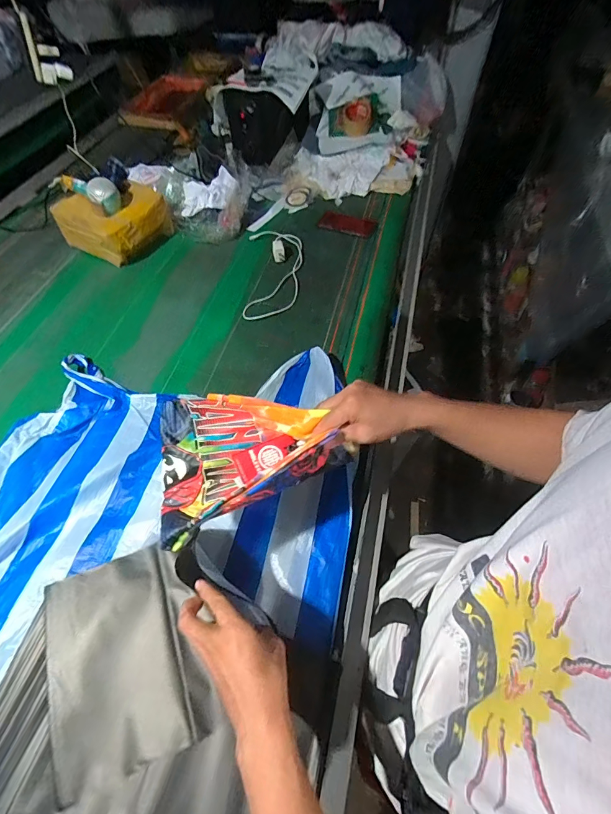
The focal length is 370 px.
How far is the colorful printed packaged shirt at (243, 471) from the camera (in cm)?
50.9
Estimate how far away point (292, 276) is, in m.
0.938
